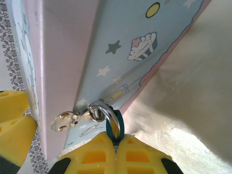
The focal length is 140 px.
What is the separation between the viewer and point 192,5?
63 mm

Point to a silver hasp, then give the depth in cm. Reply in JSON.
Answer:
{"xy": [69, 120], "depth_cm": 9.4}

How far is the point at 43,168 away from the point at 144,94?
878mm

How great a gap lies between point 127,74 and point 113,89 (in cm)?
1.4

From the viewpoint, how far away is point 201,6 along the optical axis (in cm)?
6.6

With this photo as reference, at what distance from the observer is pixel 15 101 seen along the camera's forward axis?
177 mm

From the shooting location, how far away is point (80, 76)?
0.065 meters

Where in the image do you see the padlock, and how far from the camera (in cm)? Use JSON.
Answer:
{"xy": [119, 125], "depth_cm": 8.8}

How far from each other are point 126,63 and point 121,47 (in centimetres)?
1.3

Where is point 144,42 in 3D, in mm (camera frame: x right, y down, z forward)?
(14, -22, 68)

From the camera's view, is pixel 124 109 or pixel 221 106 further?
pixel 124 109

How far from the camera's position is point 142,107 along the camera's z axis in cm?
12.0

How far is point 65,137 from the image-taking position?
116mm

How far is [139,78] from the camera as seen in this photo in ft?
0.313

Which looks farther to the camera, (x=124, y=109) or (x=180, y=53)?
(x=124, y=109)

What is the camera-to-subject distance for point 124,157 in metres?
0.065

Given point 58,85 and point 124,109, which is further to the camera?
point 124,109

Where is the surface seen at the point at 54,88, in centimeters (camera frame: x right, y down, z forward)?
(-2.7, 0.0, 6.3)
